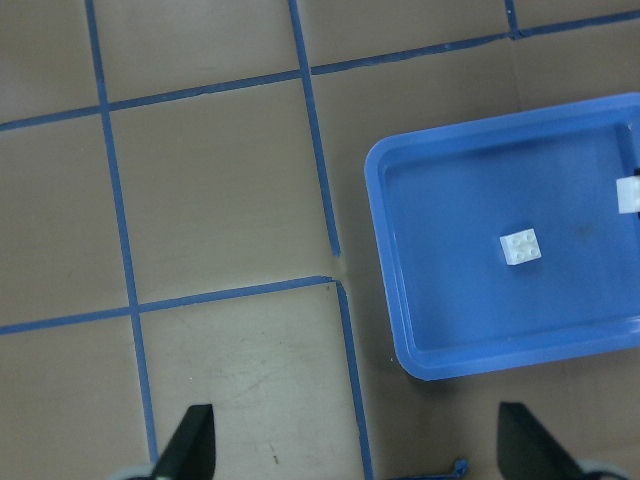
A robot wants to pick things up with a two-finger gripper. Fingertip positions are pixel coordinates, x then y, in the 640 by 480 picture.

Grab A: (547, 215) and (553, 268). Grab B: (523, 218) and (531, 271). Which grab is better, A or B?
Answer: B

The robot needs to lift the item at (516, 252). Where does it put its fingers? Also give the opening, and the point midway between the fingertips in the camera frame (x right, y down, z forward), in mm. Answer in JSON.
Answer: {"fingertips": [[491, 253], [540, 240]], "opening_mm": 56, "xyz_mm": [217, 6, 519]}

